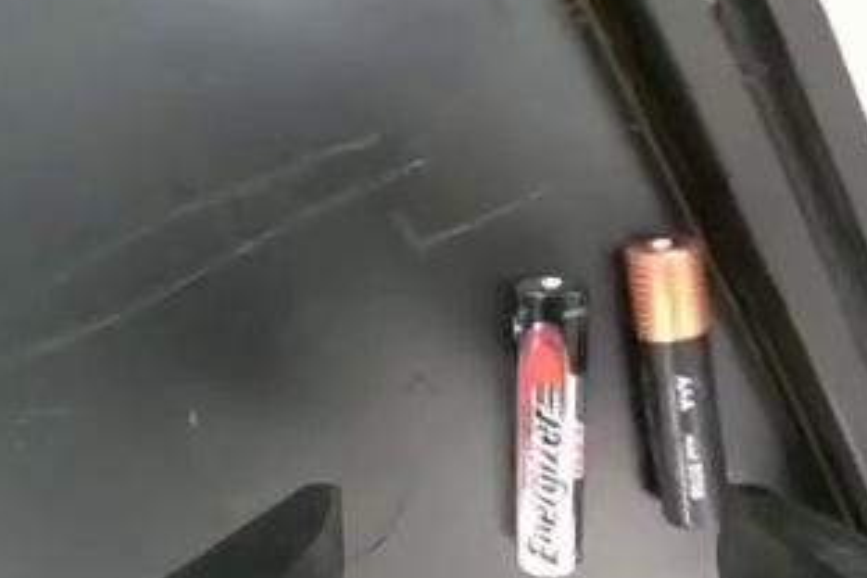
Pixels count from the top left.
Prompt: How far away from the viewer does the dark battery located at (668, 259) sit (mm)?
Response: about 122 millimetres

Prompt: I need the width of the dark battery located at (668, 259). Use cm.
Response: about 1.0 centimetres

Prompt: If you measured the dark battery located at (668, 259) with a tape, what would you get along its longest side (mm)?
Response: about 43 millimetres

